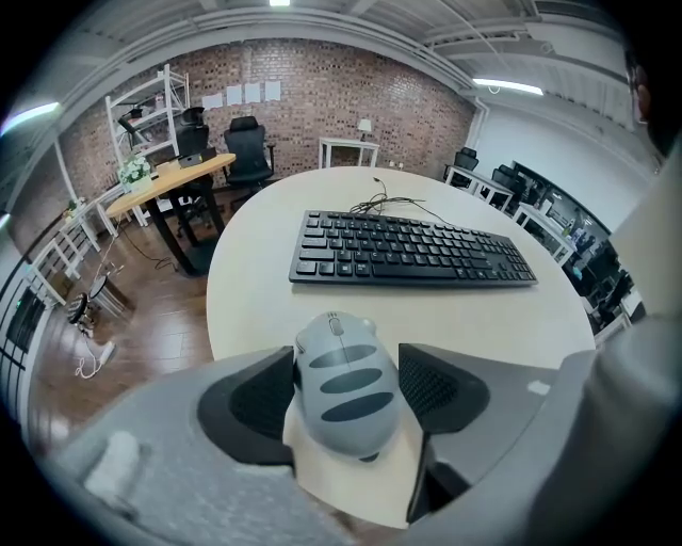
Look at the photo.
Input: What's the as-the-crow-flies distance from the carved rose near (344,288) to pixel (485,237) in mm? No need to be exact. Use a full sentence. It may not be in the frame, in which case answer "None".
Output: None
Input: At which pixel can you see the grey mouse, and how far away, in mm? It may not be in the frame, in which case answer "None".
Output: (343,379), 77 mm
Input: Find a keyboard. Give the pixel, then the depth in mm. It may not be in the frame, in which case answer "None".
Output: (410,249), 199 mm
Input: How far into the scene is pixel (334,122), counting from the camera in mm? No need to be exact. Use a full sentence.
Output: The camera's distance to pixel (334,122) comes out to 2053 mm.
